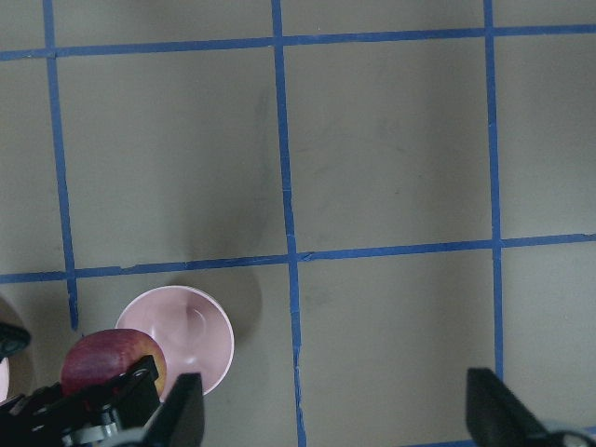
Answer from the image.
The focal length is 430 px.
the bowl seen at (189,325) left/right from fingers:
Left: 13.8cm
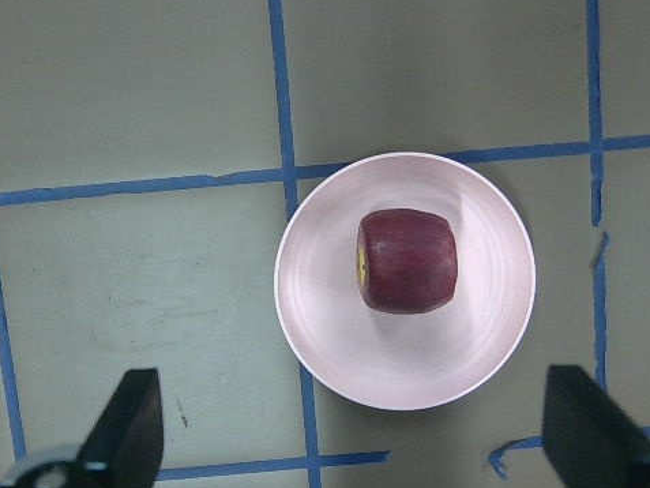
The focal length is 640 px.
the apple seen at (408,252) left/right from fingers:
Right: 5.1cm
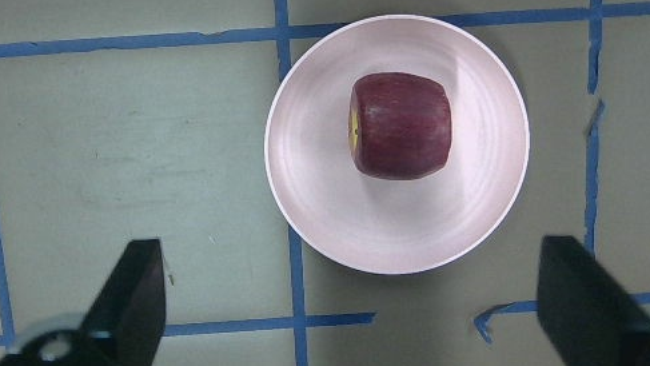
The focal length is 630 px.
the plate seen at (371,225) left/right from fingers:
Right: 3.4cm
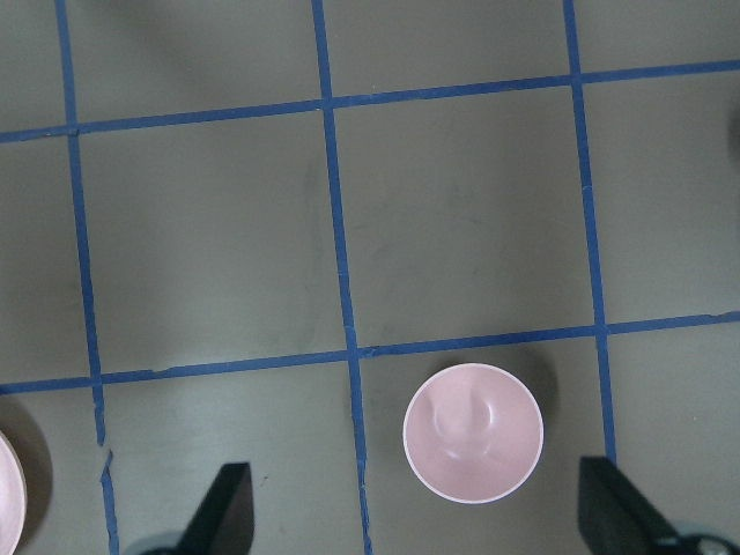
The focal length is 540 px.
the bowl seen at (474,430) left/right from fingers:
Right: 8.1cm
